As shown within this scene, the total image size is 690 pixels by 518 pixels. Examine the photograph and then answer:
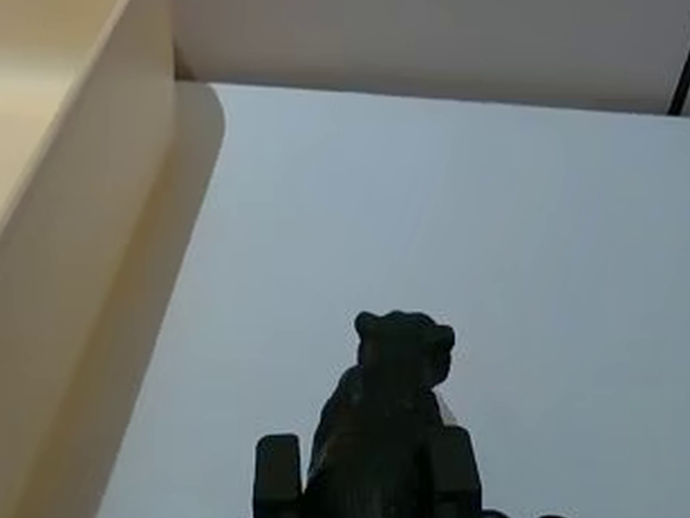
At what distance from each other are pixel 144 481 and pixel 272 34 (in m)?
0.17

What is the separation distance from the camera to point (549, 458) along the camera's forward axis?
0.725ft

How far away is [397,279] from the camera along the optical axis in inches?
10.21

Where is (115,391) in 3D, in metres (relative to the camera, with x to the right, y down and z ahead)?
(-0.060, 0.035, 0.229)

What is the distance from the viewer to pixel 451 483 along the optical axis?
6.04 inches

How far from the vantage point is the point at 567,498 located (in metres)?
0.21

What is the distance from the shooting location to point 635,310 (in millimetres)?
254

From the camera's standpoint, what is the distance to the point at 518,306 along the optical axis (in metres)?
0.25

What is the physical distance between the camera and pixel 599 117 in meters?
0.31

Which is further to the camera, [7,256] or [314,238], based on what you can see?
[314,238]

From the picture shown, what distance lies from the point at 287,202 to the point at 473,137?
71 millimetres

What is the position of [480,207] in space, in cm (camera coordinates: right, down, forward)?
(4.3, -1.6, 28.1)

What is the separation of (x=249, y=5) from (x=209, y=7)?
14 millimetres

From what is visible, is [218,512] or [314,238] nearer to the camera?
[218,512]

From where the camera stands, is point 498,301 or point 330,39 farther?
point 330,39

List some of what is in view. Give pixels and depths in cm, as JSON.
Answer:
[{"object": "black animal figurine", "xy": [379, 463], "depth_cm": 15.9}]

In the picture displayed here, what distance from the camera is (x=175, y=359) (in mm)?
237

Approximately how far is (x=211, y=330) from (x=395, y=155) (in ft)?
0.30
